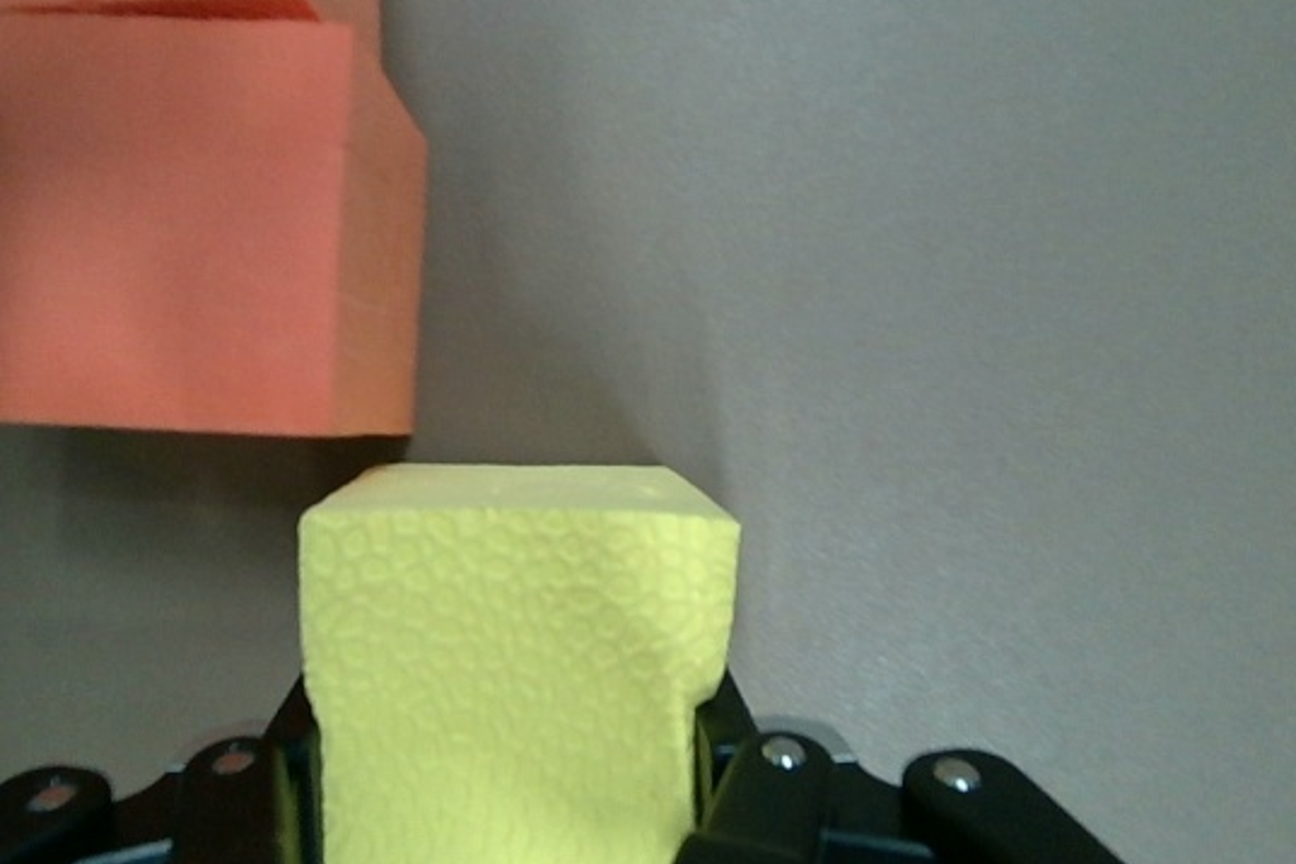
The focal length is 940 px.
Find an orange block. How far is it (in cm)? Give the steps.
Position in the image: (184, 252)
Opposite edges: (172, 427), (192, 22)
Size in pixels = √((192 - 172)² + (427 - 22)²) = 405 px
True size ≈ 6.0 cm
Distance = focal length · true size / size in pixels = 940 · 6.0 / 405 = 13.9 cm
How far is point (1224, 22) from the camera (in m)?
0.193
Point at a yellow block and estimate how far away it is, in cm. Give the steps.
Position in the image: (517, 626)
Opposite edges: (307, 686), (713, 686)
Size in pixels = 713 - 307 = 406 px
True size ≈ 5.4 cm
Distance = focal length · true size / size in pixels = 940 · 5.4 / 406 = 12.5 cm
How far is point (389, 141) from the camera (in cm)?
16.2
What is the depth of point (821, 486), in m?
0.185
